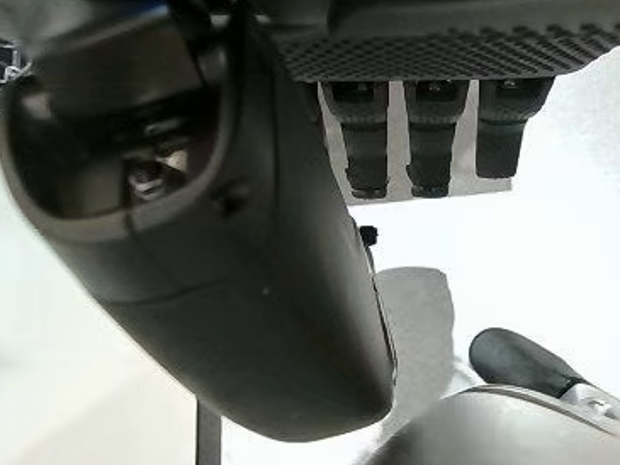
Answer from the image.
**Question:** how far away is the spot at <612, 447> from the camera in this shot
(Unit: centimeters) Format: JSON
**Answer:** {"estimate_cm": 12.0}

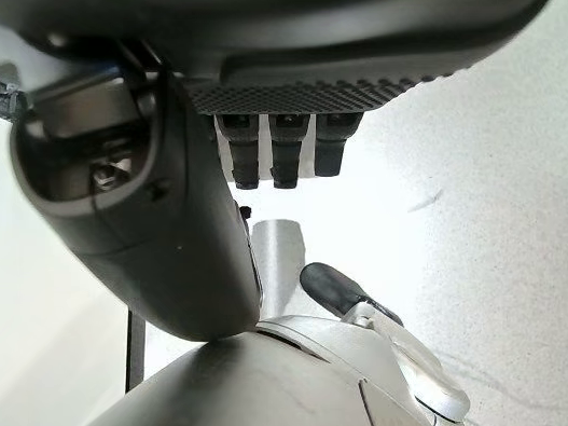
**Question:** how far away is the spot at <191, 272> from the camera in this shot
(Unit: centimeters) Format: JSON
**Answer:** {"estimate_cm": 6.2}

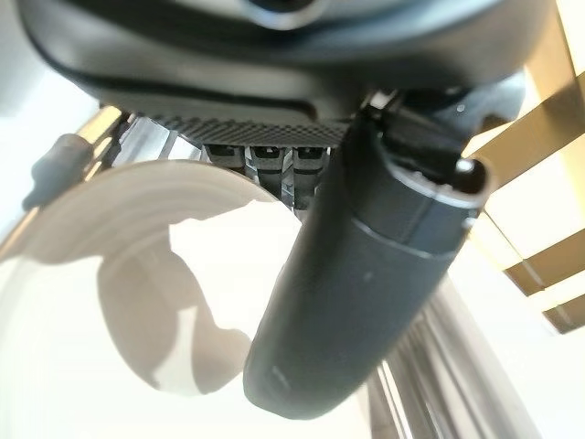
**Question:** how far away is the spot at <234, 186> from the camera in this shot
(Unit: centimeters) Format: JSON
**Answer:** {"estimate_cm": 13.3}

